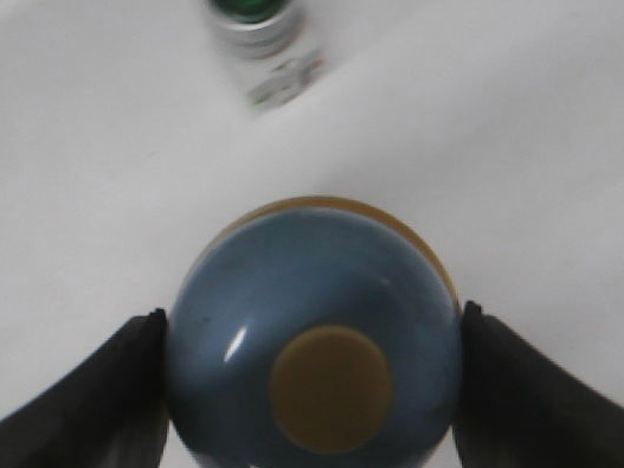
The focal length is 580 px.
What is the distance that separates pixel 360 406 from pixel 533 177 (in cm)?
17.1

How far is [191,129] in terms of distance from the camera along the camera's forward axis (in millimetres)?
234

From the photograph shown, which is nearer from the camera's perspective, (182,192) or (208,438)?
(208,438)

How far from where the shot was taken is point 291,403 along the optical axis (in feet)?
0.304

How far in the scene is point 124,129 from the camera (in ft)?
0.765

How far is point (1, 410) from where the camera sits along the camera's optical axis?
0.734 feet

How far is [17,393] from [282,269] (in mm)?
176

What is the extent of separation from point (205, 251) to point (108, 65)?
15.5 centimetres

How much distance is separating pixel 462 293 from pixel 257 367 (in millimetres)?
154

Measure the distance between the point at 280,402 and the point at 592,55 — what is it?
0.214 m

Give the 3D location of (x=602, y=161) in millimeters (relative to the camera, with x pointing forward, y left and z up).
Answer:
(236, -117, 29)

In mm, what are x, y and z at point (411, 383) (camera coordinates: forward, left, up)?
(96, -16, -24)

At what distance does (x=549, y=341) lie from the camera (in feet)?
0.758

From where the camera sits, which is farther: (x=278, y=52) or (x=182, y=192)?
(x=182, y=192)

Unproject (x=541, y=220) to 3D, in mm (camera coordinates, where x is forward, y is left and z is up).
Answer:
(234, -92, 5)

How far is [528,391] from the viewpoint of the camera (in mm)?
87

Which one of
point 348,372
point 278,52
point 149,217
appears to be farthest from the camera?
point 149,217

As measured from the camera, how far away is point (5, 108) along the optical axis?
23.2cm

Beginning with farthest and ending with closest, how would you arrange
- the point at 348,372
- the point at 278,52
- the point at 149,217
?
the point at 149,217
the point at 278,52
the point at 348,372

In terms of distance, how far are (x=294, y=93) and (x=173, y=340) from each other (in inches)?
5.59

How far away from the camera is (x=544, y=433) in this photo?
3.24 inches

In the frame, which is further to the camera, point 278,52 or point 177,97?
point 177,97

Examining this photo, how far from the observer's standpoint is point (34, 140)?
0.232 meters
